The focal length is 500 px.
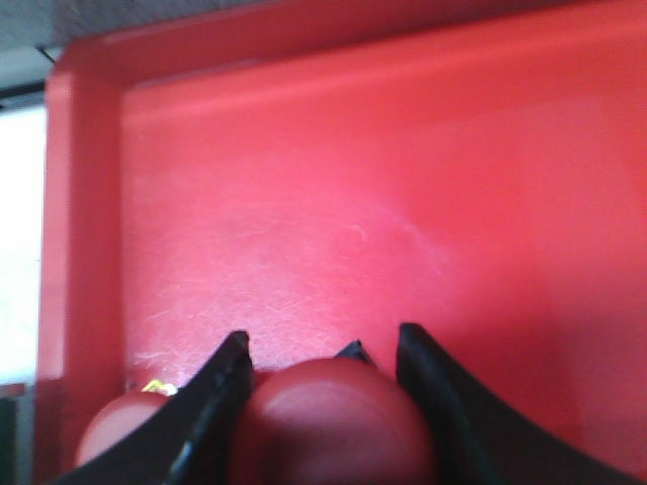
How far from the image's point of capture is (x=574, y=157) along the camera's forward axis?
23.1 cm

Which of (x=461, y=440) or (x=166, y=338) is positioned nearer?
(x=461, y=440)

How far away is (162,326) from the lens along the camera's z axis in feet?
0.775

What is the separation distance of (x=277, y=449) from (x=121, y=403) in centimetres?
8.1

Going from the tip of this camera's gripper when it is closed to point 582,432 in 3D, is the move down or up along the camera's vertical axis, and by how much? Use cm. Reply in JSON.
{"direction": "down", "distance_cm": 4.9}

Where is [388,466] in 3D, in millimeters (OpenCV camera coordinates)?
(12, 41, 87)

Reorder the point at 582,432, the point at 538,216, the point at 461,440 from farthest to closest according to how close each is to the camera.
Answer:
1. the point at 538,216
2. the point at 582,432
3. the point at 461,440

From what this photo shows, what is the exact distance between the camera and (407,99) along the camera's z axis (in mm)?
249

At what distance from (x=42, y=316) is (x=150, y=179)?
3.26 inches

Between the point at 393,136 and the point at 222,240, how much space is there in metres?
0.098

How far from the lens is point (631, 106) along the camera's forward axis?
0.765ft

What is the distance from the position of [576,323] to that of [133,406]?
176mm

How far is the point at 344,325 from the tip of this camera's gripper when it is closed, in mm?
109

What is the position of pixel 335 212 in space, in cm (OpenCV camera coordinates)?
(0.7, -0.9, 23.9)

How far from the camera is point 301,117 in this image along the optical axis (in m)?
0.255

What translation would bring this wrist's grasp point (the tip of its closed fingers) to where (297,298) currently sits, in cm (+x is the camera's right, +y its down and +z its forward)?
(-1.4, -0.1, 11.4)

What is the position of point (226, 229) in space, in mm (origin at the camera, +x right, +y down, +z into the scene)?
(-46, 0, 245)

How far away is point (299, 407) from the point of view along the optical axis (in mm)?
92

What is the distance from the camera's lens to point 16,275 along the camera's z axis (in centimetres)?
25.6

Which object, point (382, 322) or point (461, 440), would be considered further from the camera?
point (382, 322)

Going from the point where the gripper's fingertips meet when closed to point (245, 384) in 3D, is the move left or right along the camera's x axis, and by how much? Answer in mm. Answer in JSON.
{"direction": "left", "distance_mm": 18}

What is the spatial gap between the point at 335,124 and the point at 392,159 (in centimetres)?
3.5

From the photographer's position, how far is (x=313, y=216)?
0.240 metres

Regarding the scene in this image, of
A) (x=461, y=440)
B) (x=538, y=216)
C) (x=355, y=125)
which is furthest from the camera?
(x=355, y=125)

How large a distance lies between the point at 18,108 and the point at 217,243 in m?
0.148

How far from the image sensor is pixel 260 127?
0.842 ft
